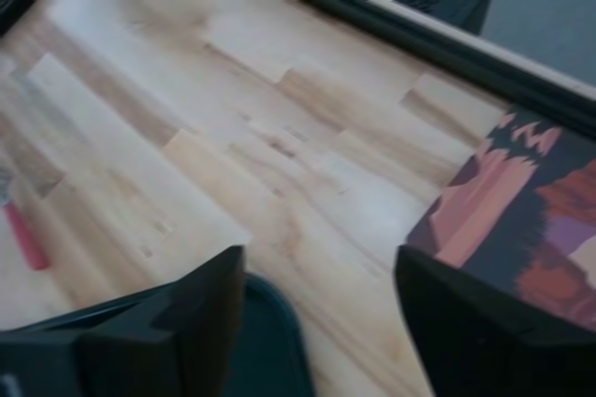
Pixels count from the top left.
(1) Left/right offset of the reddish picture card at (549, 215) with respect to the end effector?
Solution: 18.5 cm right
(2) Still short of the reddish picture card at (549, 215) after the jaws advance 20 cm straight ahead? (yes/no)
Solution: No
